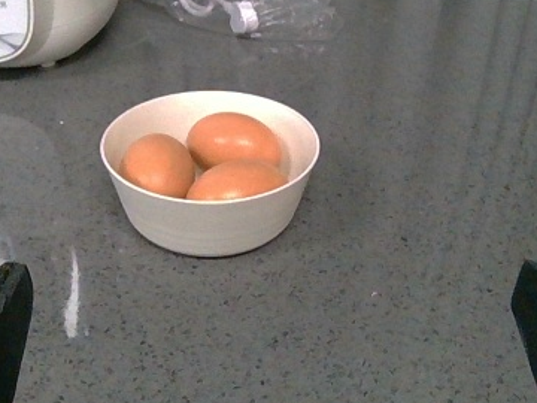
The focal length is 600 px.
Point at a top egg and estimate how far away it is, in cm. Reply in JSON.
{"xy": [223, 138], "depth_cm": 34.4}
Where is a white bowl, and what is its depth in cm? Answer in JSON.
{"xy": [233, 227], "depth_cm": 28.8}
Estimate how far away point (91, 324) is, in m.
0.27
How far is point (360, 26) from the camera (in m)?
0.63
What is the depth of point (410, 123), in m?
0.44
